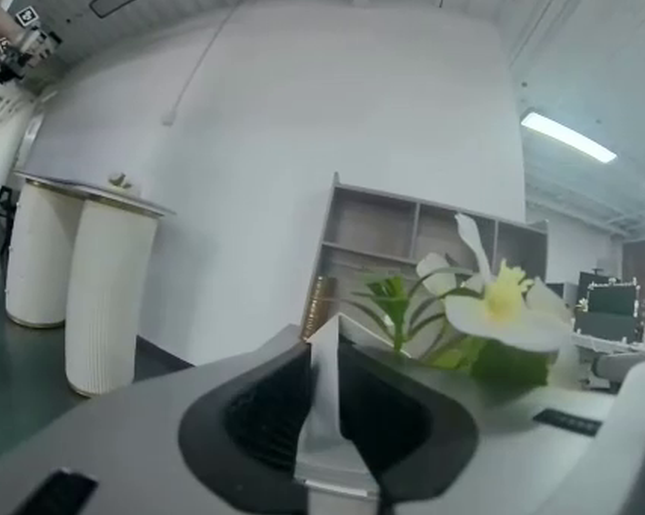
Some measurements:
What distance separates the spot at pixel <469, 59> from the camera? About 89.0 centimeters.
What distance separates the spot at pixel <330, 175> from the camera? About 93.7 centimeters.
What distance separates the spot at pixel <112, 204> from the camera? About 56.0 centimeters.
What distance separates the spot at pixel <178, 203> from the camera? About 101.1 centimeters.
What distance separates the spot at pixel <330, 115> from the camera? About 95.2 centimeters.
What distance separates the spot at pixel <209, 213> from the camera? About 98.9 centimeters.
